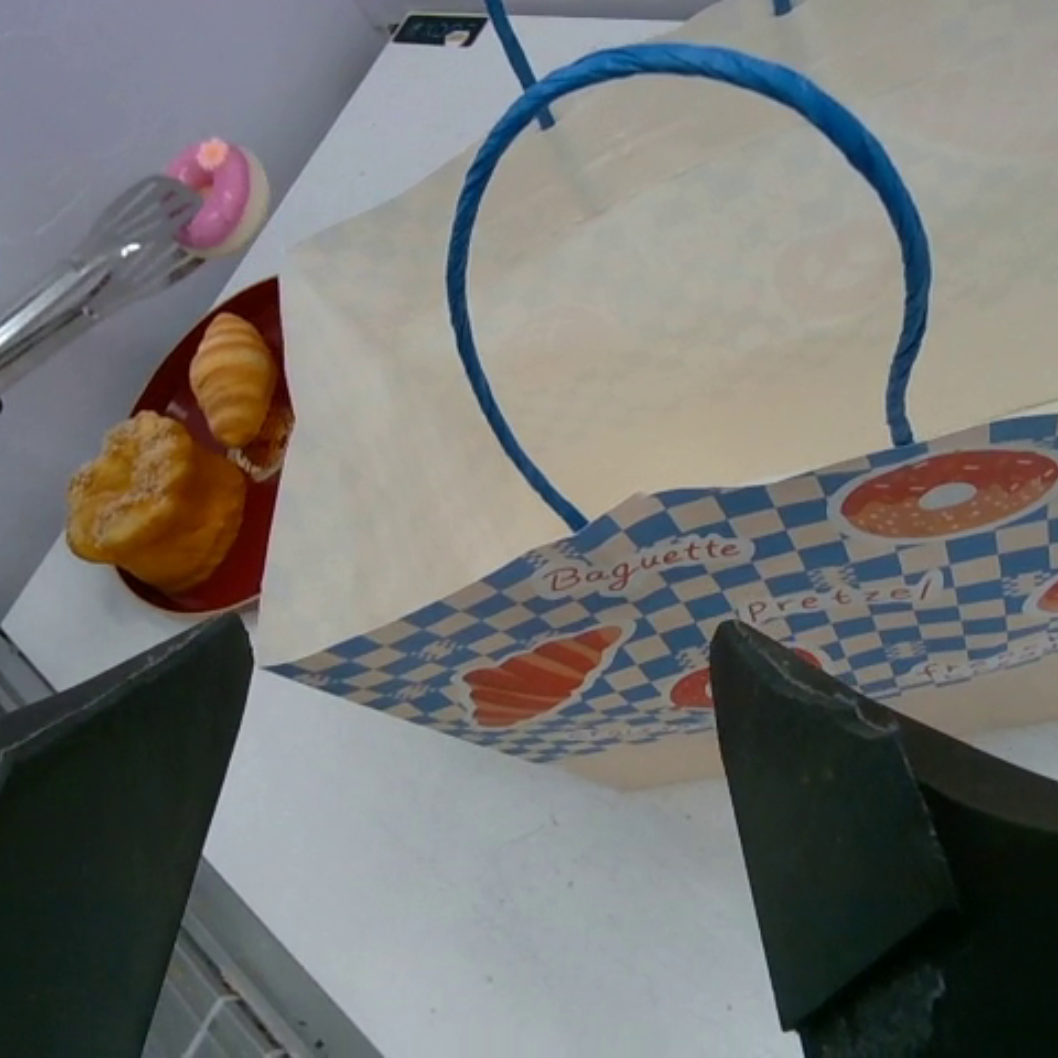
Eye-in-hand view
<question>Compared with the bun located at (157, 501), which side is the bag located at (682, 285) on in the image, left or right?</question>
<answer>Right.</answer>
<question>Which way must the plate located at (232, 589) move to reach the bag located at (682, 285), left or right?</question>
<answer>Right.</answer>
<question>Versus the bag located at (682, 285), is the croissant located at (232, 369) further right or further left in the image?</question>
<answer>Left.</answer>
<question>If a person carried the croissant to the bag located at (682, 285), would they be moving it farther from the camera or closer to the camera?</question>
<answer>Closer.</answer>
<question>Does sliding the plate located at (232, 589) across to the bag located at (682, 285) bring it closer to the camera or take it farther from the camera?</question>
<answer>Closer.</answer>
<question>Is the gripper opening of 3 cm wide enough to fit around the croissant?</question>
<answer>No.</answer>
